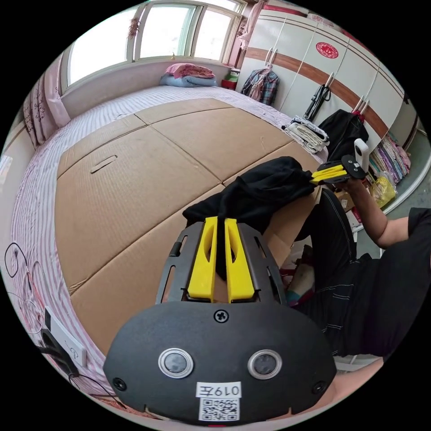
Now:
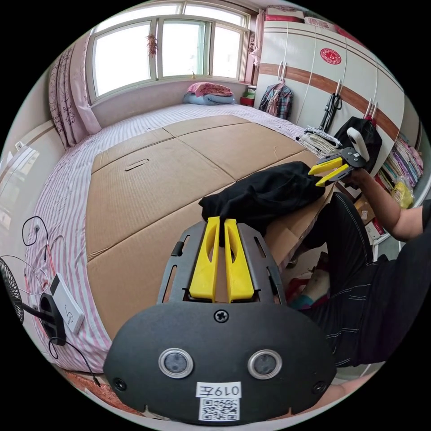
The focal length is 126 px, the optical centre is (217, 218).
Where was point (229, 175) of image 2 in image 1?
[213, 174]
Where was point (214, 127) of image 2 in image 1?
[194, 112]
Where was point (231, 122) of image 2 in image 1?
[212, 107]
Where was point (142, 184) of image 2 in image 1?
[110, 191]
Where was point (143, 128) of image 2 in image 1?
[113, 115]
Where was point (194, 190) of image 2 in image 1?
[173, 198]
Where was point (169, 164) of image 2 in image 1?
[141, 162]
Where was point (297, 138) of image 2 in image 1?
[283, 127]
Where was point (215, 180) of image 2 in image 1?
[197, 182]
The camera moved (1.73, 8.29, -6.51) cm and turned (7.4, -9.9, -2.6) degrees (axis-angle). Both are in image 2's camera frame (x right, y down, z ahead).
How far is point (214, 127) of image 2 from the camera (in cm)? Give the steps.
In image 1: (194, 112)
Lens distortion: too large to triangulate
Estimated depth ≈ 86.1 cm
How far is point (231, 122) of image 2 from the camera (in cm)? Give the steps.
In image 1: (212, 107)
Lens distortion: too large to triangulate
Estimated depth ≈ 96.4 cm
